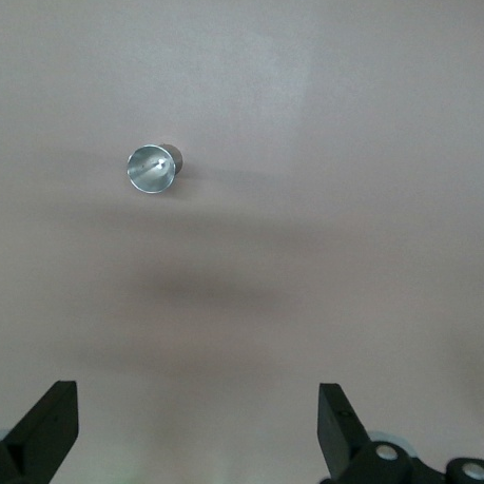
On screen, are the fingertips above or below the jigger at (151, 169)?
The fingertips appear below the jigger at (151, 169) in the image.

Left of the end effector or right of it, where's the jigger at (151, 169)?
I'd say left.

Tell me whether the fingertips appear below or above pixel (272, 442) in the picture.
In the picture, the fingertips are above pixel (272, 442).

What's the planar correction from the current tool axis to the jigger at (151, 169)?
Move the gripper 6.5 centimeters to the left and 10.6 centimeters up.

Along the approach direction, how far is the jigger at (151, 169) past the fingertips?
The jigger at (151, 169) is 25.5 centimeters ahead.

